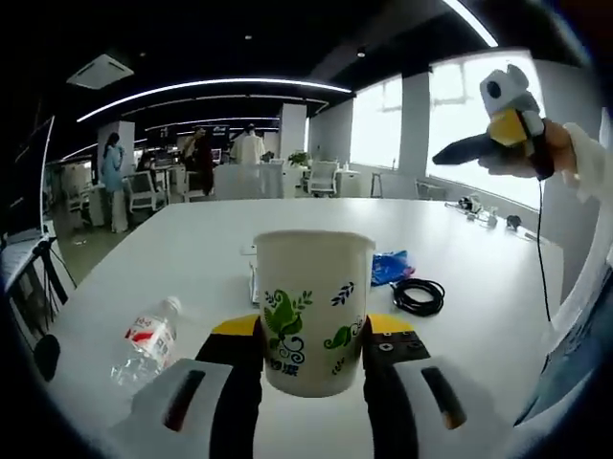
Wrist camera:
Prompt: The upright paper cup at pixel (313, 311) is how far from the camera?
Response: about 8cm

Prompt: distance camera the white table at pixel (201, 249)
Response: about 48cm

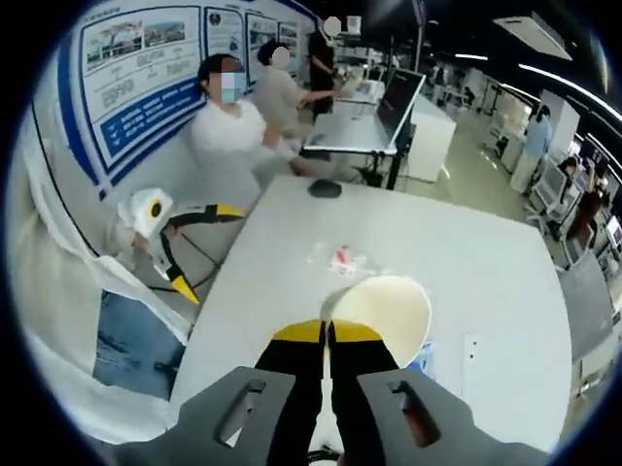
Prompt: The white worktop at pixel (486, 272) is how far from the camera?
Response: about 43cm

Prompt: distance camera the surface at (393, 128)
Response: about 52cm

